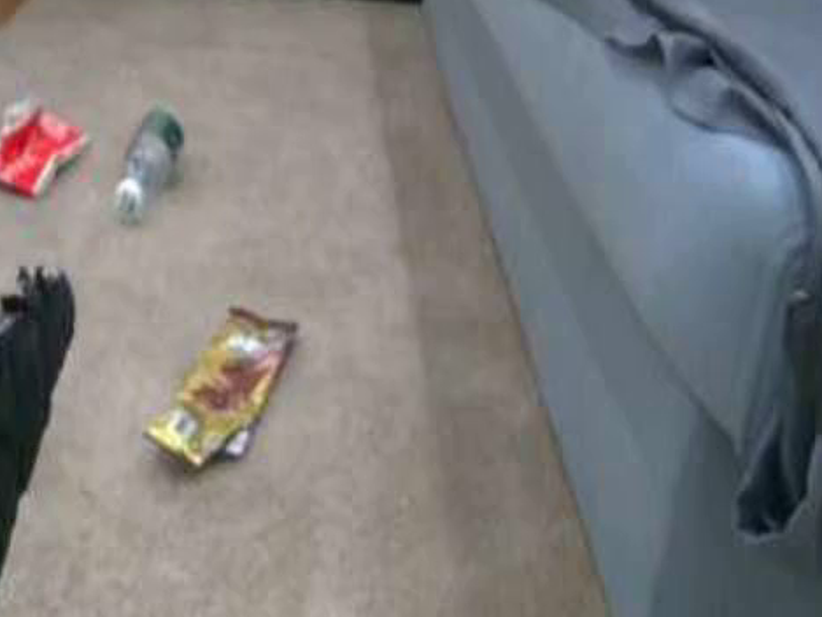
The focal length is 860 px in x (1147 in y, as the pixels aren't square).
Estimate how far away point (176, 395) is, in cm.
79.9
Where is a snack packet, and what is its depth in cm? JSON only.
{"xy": [221, 398], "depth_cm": 78.2}
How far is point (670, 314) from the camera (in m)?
0.511
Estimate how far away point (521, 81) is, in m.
0.858
